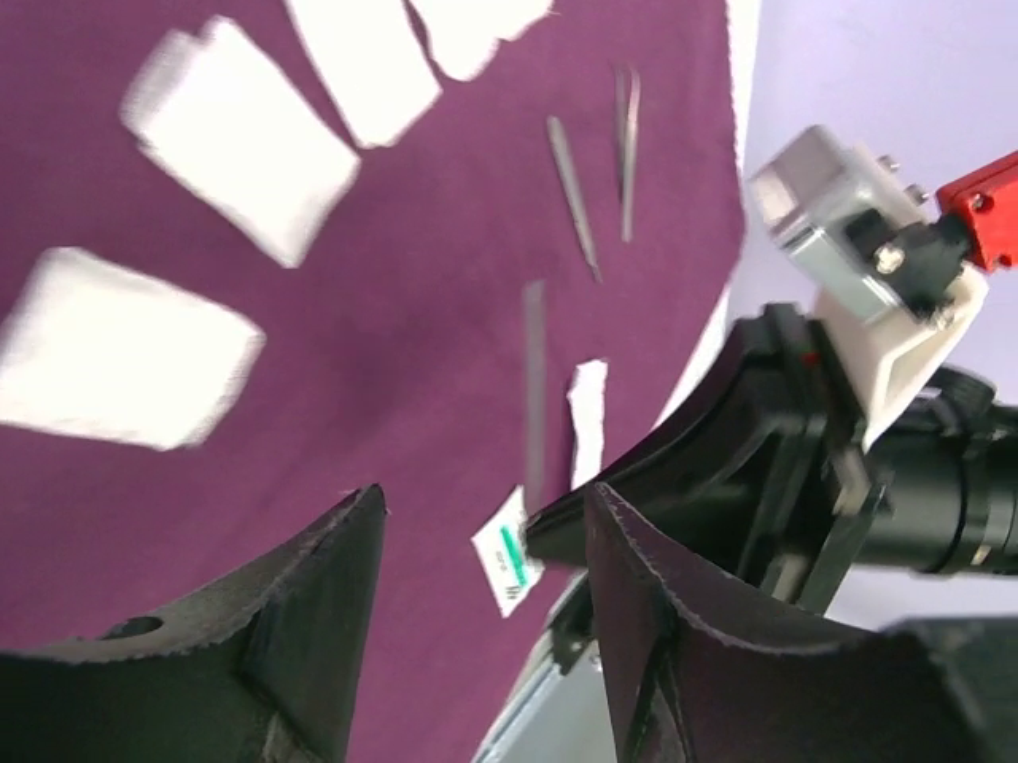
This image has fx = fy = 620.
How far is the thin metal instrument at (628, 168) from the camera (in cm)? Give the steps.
Real size ≈ 11.0 cm
Opposite edges: (628, 69), (628, 242)
Apparent size = 242 - 69 = 173 px
Distance = focal length × real size / apparent size = 620 × 11.0 / 173 = 39.4 cm
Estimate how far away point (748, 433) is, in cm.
17.1
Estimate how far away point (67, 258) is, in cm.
17.0
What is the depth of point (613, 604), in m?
0.10
